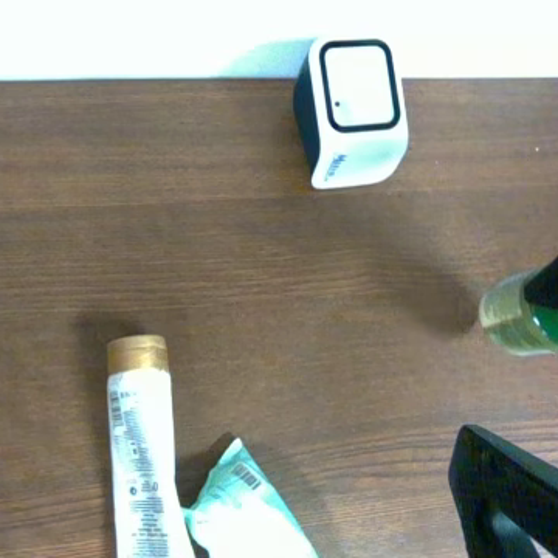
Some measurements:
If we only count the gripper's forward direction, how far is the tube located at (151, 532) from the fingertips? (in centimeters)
Approx. 16.4 centimeters
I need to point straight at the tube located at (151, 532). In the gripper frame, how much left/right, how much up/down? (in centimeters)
Left by 3.9 centimeters, then down by 23.7 centimeters
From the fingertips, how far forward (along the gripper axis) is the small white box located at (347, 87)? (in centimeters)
Approx. 41.9 centimeters
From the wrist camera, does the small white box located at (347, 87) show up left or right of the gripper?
Right
